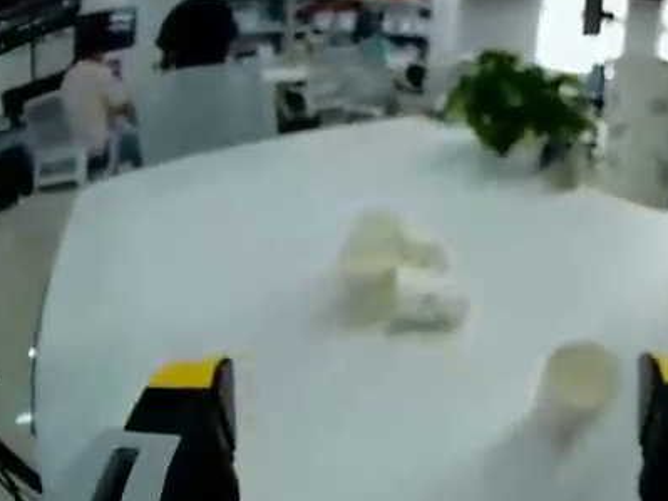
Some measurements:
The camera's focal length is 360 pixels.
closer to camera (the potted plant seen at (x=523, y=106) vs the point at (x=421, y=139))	The potted plant seen at (x=523, y=106)
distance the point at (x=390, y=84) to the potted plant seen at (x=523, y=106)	227 cm
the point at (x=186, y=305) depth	46 cm
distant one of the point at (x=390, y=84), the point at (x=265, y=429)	The point at (x=390, y=84)
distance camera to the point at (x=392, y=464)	27 cm
